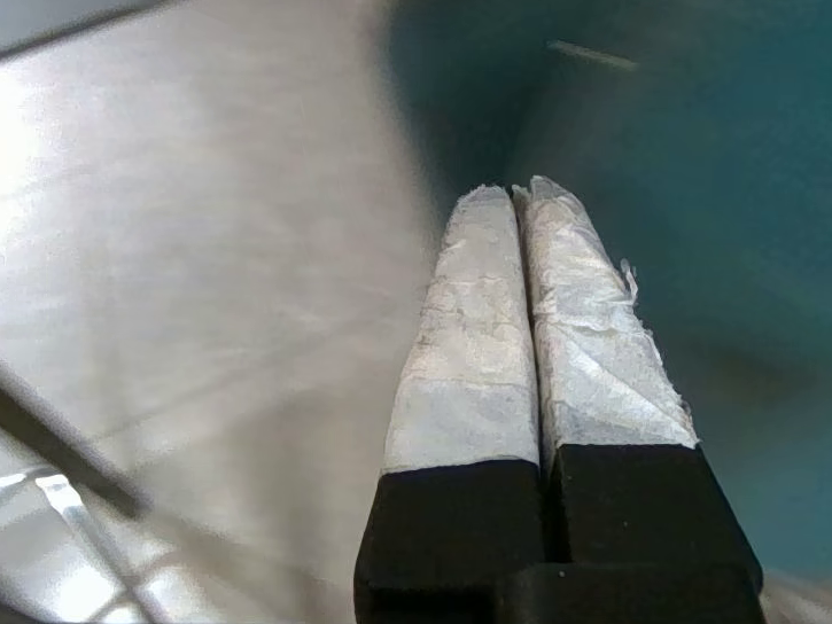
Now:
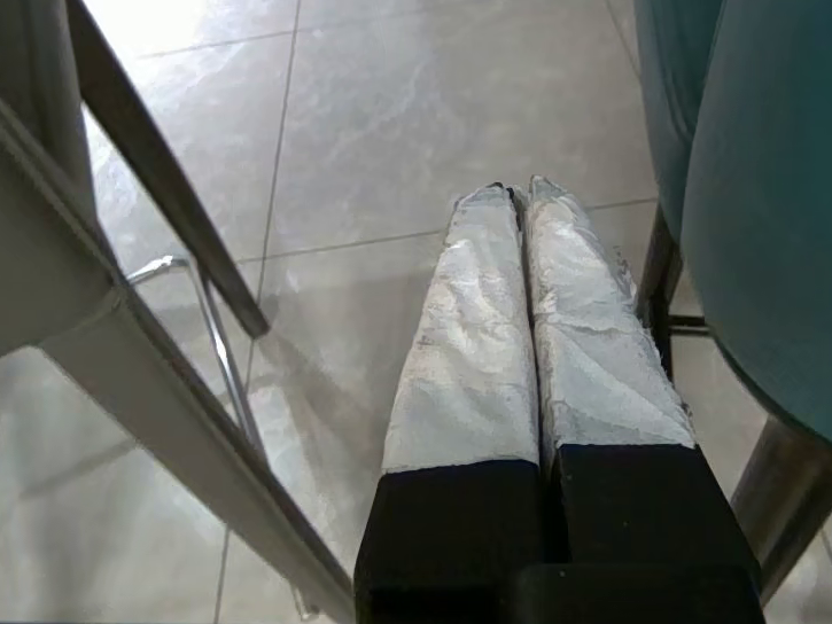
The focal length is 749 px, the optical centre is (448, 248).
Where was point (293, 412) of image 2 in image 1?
[202, 588]
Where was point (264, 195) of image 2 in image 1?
[101, 357]
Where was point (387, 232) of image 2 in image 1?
[244, 363]
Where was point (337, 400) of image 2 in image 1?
[243, 560]
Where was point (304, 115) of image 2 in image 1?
[121, 258]
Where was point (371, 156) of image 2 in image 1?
[205, 286]
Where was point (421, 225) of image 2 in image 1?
[278, 347]
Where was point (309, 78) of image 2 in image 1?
[115, 216]
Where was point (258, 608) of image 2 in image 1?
out of view
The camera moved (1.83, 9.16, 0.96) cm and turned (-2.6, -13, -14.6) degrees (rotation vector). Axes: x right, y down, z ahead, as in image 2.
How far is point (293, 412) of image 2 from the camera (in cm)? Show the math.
Match in image 1: (202, 588)
Lens distortion: small
Corrected for the turn = (202, 588) rotated by (2.6, 13, 14.6) degrees = (314, 484)
Parallax in y = 484 - 412 = 72 px
Pixels from centre = 484 - 248 = 236 px
Depth = (focal length · move down - pixels from centre · move ahead) / parallax = (749 · 9.16 - 236 · 0.96) / 72 = (6860.84 - 226.56) / 72 = 6634.28 / 72 = 92.1 cm
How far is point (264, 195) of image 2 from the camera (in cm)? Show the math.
Match in image 1: (101, 357)
Lens distortion: small
Corrected for the turn = (101, 357) rotated by (2.6, 13, 14.6) degrees = (279, 253)
Parallax in y = 253 - 195 = 58 px
Pixels from centre = 253 - 248 = 5 px
Depth = (focal length · move down - pixels from centre · move ahead) / parallax = (749 · 9.16 - 5 · 0.96) / 58 = (6860.84 - 4.8) / 58 = 6856.04 / 58 = 118.2 cm
